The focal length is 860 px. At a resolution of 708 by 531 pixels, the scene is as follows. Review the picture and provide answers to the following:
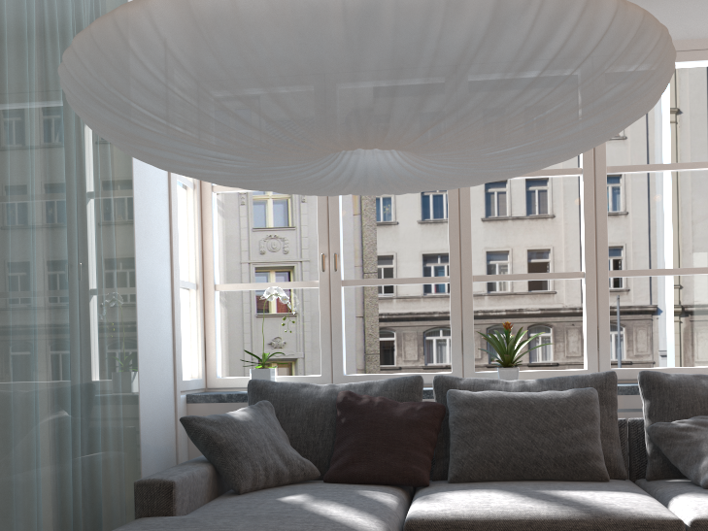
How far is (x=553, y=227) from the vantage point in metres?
57.8

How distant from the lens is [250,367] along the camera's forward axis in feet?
206

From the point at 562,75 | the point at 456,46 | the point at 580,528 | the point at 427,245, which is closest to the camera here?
the point at 456,46

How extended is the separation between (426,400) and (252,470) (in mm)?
1070

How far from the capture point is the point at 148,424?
12.3ft

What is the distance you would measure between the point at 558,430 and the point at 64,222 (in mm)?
2103

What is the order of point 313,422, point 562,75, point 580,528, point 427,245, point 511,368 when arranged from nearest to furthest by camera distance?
point 562,75
point 580,528
point 313,422
point 511,368
point 427,245

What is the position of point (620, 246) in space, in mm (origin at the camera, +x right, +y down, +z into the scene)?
(17191, -1225, 55839)

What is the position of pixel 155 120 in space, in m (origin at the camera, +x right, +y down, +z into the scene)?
(-0.43, -0.31, 1.91)

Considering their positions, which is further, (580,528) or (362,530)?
(580,528)

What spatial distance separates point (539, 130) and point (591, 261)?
2.59m

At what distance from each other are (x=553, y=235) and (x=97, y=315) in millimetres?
56383

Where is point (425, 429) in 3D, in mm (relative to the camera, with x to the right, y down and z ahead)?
(309, 704, 3637)

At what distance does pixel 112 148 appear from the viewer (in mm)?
3557

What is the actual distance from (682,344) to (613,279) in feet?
21.9

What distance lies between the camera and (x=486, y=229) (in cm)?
5967

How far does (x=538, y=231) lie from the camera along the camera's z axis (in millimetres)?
58247

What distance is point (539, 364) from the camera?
57.1 metres

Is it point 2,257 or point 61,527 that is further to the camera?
point 61,527

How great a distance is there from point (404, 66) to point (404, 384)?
241 centimetres

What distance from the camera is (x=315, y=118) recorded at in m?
1.81

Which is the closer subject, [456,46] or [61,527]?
[456,46]

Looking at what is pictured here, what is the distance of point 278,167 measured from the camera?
2.19 metres
